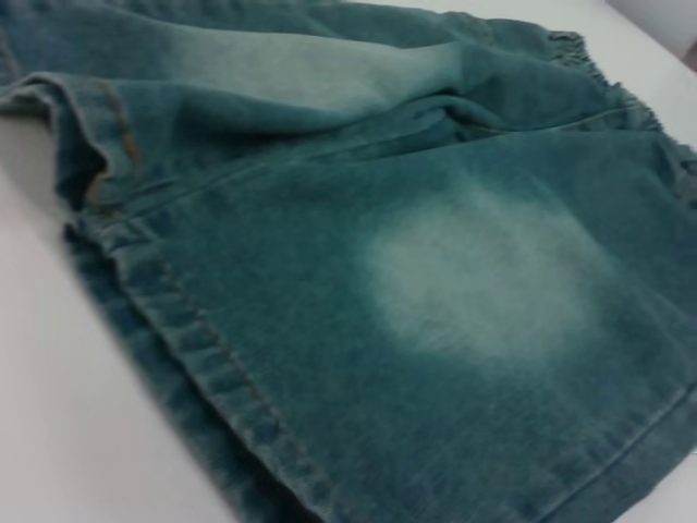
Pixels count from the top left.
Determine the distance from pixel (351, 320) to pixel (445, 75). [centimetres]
19.6
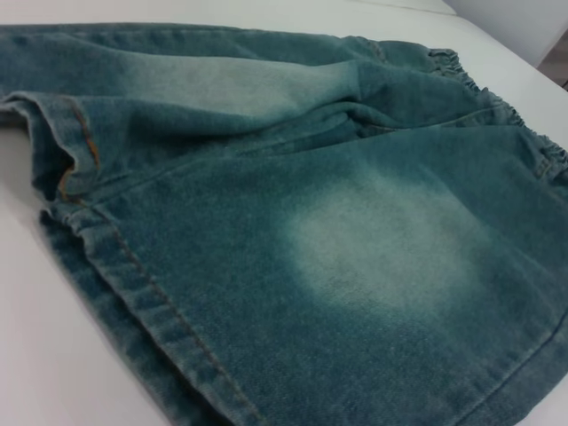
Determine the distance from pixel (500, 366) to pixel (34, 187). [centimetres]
24.0
